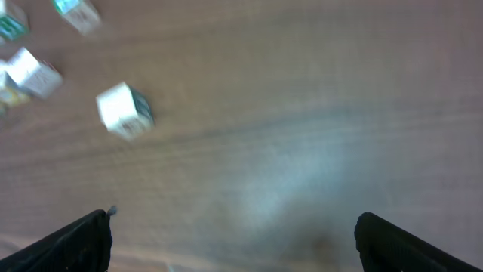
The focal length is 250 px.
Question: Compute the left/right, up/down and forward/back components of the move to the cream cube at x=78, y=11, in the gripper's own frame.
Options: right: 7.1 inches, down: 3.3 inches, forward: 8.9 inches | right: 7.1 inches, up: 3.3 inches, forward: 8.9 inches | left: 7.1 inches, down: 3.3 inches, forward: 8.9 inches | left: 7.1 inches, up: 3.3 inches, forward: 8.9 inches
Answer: left: 7.1 inches, up: 3.3 inches, forward: 8.9 inches

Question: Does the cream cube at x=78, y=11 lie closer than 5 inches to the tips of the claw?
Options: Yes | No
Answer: No

